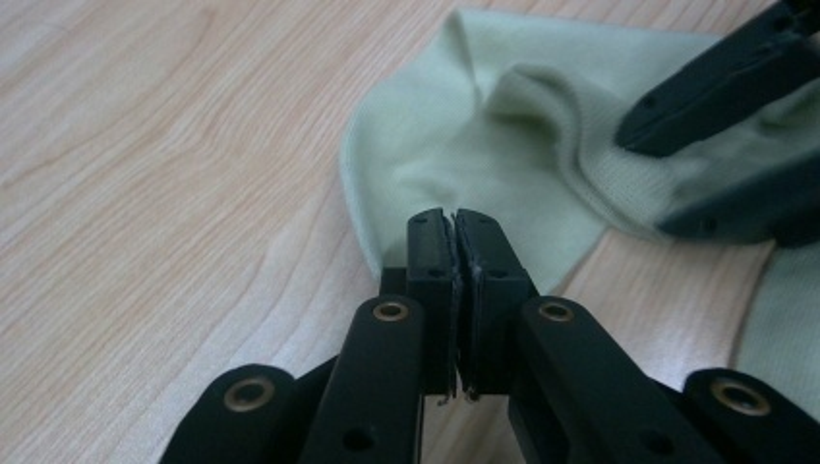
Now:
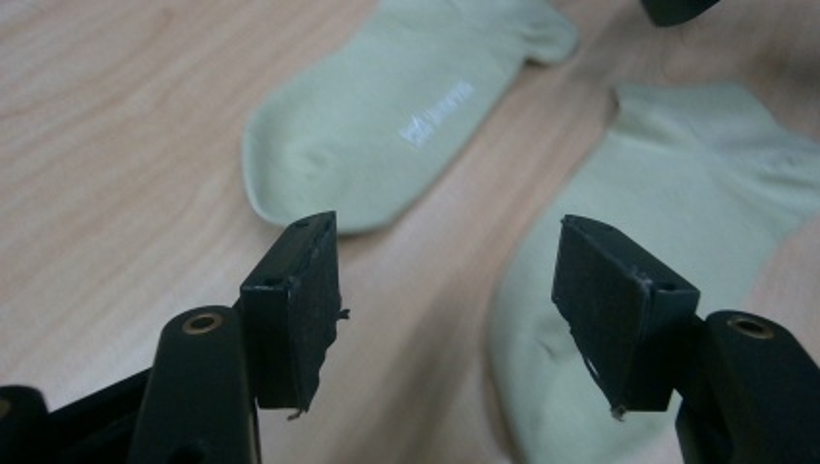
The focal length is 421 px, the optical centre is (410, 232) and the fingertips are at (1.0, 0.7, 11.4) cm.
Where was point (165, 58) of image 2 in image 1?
[210, 71]
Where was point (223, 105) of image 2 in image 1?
[286, 124]
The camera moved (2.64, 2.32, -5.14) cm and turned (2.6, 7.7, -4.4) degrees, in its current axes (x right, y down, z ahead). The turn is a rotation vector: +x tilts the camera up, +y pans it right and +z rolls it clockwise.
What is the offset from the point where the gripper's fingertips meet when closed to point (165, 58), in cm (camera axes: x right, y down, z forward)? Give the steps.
In image 1: (210, 71)
Lens distortion: small, but the point shifts too little to triangulate reliably
Estimated depth ≈ 19.9 cm
Right of the camera = (x - centre x) * depth / focal length = (165 - 410) * 19.9 / 421 = -11.6 cm
Down from the camera = (y - centre y) * depth / focal length = (58 - 232) * 19.9 / 421 = -8.2 cm
Offset = (right, down, depth) - fingertips = (-11.6, -8.2, 19.9) - (1.0, 0.7, 11.4) = (-12.6, -8.9, 8.5) cm
Would the fingertips close on that exact spot? no
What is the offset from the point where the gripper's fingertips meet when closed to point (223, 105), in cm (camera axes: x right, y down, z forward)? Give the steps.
In image 1: (286, 124)
Lens distortion: small
With the camera's turn undone = (286, 124) rotated by (-2.6, -7.7, 4.4) degrees = (232, 128)
Disparity in y = 128 - 105 = 23 px
Pixels from centre = 128 - 232 = -104 px
Depth = (focal length * move down - pixels from centre * move ahead) / disparity = (421 * 2.32 - (-104) * (-5.14)) / 23 = (976.72 - 534.56) / 23 = 442.16 / 23 = 19.2 cm
Right of the camera = (x - centre x) * depth / focal length = (223 - 410) * 19.2 / 421 = -8.5 cm
Down from the camera = (y - centre y) * depth / focal length = (105 - 232) * 19.2 / 421 = -5.8 cm
Offset = (right, down, depth) - fingertips = (-8.5, -5.8, 19.2) - (1.0, 0.7, 11.4) = (-9.5, -6.5, 7.8) cm
Would the fingertips close on that exact spot? no
